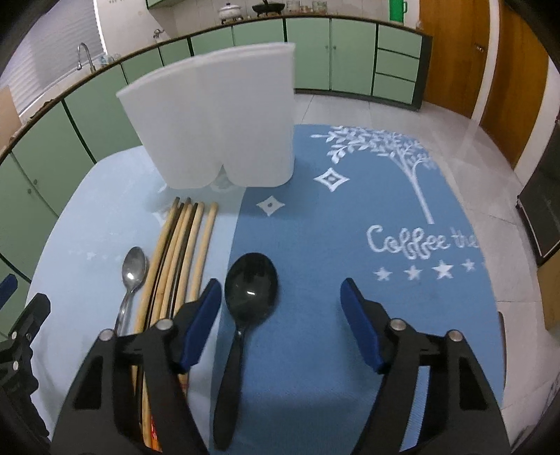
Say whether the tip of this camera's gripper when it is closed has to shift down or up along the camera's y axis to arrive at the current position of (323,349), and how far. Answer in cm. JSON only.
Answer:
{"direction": "down", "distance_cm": 3.7}

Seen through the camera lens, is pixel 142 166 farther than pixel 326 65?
No

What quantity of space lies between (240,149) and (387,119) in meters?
1.618

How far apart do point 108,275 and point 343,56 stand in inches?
76.13

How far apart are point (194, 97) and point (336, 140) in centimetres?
17.2

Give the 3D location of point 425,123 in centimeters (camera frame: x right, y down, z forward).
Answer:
(119.9, -87.7, 131.8)

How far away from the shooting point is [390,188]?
0.613 ft

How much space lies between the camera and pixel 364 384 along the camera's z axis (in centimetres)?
9.8

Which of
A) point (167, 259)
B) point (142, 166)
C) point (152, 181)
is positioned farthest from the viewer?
point (142, 166)

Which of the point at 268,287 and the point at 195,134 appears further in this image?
the point at 195,134

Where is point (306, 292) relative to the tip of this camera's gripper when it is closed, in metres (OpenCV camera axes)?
(0.016, 0.006, 0.009)

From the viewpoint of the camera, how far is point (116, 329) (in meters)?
0.122

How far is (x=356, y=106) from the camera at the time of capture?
4.732ft

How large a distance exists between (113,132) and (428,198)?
64.59 inches

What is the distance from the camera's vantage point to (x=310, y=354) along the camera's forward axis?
11.4 centimetres

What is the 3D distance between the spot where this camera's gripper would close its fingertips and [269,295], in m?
0.010

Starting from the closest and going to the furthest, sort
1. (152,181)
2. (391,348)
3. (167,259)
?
(391,348), (167,259), (152,181)

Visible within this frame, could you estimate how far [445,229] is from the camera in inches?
6.07

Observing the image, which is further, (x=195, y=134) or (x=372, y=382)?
(x=195, y=134)

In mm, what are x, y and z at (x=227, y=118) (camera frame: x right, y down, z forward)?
(-39, -81, 139)

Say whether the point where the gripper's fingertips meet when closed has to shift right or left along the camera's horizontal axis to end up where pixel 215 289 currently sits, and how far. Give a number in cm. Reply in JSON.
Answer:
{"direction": "left", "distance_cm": 3.6}

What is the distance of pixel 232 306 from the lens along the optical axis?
0.122m

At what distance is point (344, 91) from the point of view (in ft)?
5.022

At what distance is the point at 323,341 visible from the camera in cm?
11.8

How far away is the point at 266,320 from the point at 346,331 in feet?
0.169

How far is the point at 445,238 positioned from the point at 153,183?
31.4cm

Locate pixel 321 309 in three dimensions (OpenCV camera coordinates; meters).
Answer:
(0.026, 0.052, 0.130)
